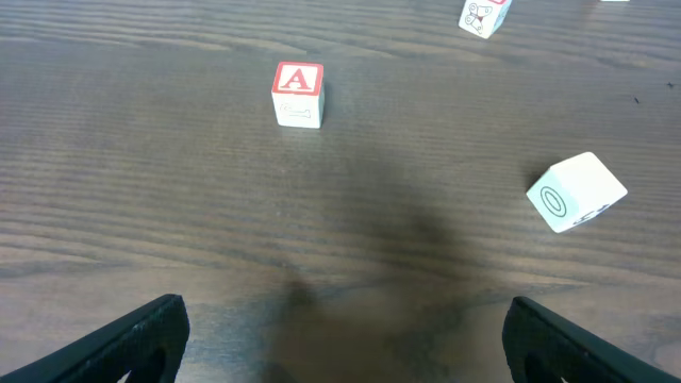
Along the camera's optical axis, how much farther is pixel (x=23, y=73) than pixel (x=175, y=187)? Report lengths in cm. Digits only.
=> 4.7
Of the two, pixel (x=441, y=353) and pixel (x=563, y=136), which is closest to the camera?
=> pixel (x=441, y=353)
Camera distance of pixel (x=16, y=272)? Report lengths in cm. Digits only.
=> 18.5
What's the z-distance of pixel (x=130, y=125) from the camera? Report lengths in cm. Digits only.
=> 23.7
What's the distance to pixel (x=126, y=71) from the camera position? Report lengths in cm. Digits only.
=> 26.4
